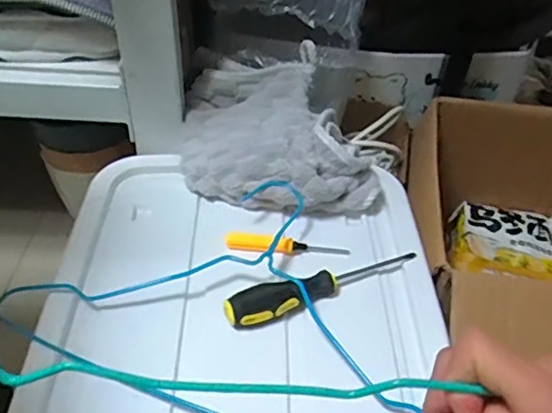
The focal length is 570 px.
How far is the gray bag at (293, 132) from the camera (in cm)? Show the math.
Edges: (180, 154), (385, 155)
Actual size ≈ 24.1 cm
Size in pixels = √((385 - 180)² + (155 - 154)²) = 205 px
Distance = focal length · actual size / size in pixels = 570 · 24.1 / 205 = 67.0 cm
